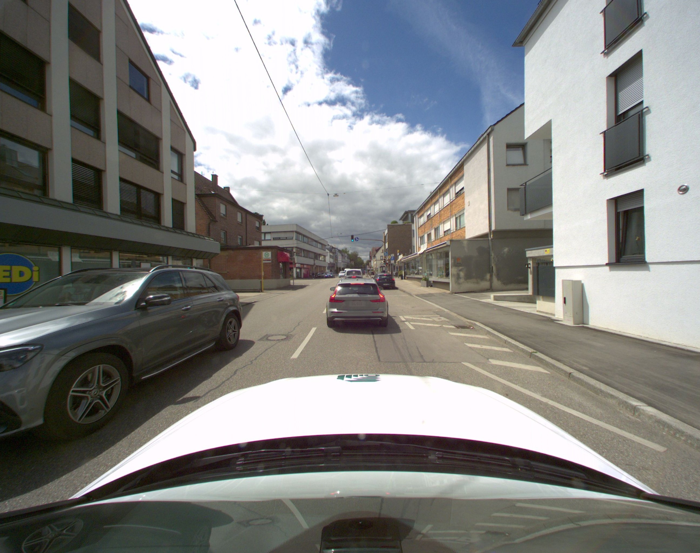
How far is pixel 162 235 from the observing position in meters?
13.1

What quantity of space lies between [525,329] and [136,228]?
50.1 feet

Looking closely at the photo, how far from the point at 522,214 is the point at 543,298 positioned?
3.21 m

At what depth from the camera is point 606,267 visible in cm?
648

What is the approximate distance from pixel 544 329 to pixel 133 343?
8.26 meters

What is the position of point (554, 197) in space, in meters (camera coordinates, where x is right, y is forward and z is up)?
(6.18, 8.12, 2.36)

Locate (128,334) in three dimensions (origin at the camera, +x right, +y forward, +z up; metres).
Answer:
(-2.67, 3.10, -0.70)

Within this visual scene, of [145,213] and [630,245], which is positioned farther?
[145,213]

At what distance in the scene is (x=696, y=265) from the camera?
15.6 ft

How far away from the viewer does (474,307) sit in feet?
36.1

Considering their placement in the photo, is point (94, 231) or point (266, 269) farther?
point (266, 269)

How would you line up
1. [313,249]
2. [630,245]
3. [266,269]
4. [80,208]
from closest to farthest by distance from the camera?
1. [630,245]
2. [80,208]
3. [266,269]
4. [313,249]

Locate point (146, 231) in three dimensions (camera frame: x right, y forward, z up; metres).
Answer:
(-9.65, 12.11, 1.98)

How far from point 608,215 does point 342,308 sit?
7.04m

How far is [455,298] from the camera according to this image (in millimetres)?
14127

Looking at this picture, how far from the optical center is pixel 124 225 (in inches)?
431

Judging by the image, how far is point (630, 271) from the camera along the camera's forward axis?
20.4 feet

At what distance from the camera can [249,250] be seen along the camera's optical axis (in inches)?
1029

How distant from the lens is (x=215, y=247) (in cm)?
1781

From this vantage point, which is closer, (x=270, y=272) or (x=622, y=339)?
(x=622, y=339)

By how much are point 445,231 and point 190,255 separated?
2213 cm

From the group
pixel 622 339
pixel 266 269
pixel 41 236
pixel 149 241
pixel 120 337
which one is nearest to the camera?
pixel 120 337

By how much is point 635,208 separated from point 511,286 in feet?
37.0
